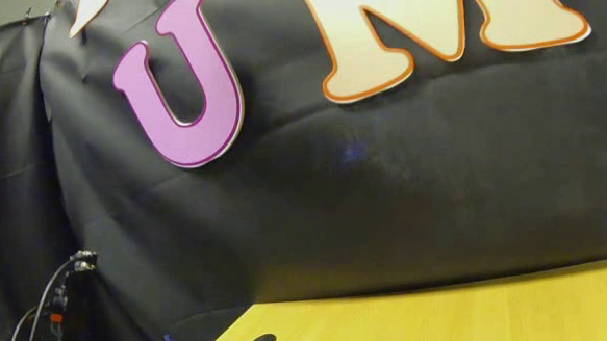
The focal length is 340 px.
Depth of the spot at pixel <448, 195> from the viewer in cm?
It's roughly 40 centimeters from the lens.
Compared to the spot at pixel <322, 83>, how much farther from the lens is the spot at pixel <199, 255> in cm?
I'd say 19 centimeters.
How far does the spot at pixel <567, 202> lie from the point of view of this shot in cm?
Close to 33 centimeters.
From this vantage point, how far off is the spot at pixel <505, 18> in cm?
It's 32 centimeters away.
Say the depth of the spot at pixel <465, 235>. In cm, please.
Its depth is about 40 centimeters.
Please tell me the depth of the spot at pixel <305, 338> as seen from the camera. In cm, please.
Depth: 46 centimeters.
